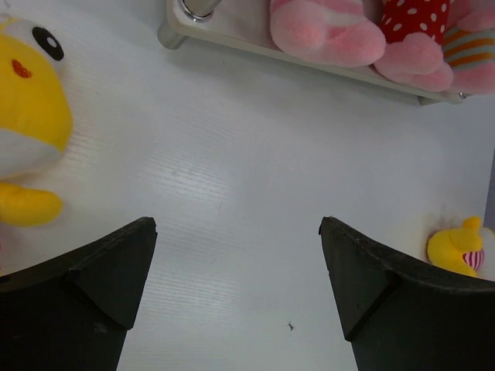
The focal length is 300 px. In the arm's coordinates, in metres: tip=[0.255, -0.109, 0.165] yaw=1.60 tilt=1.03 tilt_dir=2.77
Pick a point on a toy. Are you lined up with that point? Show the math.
Toy: pixel (329, 31)
Where the gripper would land if lowered straight down: (151, 211)
Offset right in the picture ≈ 0.105 m
Offset up in the picture ≈ 0.143 m
Picture right, in the arm's axes = (cos(yaw), sin(yaw)) = (cos(1.60), sin(1.60)) = (-0.029, 1.000)
Picture up, in the arm's axes = (-sin(yaw), cos(yaw)) = (-1.000, -0.029)
Move = offset right × picture right + offset up × picture up = 0.105 × (-0.029, 1.000) + 0.143 × (-1.000, -0.029) = (-0.146, 0.101) m
Target = tip + move = (0.255, -0.109) + (-0.146, 0.101) = (0.109, -0.008) m
Length of the move = √((-0.146)² + 0.101²) = 0.178 m
Lined up (within 0.02 m)? 0.178 ≥ 0.02, so no
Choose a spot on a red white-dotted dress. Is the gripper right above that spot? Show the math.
Red white-dotted dress: pixel (406, 17)
Where the gripper would land if lowered straight down: (151, 211)
Offset right in the picture ≈ 0.220 m
Offset up in the picture ≈ 0.192 m
Picture right, in the arm's axes = (cos(yaw), sin(yaw)) = (cos(1.60), sin(1.60)) = (-0.029, 1.000)
Picture up, in the arm's axes = (-sin(yaw), cos(yaw)) = (-1.000, -0.029)
Move = offset right × picture right + offset up × picture up = 0.220 × (-0.029, 1.000) + 0.192 × (-1.000, -0.029) = (-0.198, 0.214) m
Target = tip + move = (0.255, -0.109) + (-0.198, 0.214) = (0.057, 0.105) m
Length of the move = √((-0.198)² + 0.214²) = 0.292 m
Lined up (within 0.02 m)? 0.292 ≥ 0.02, so no
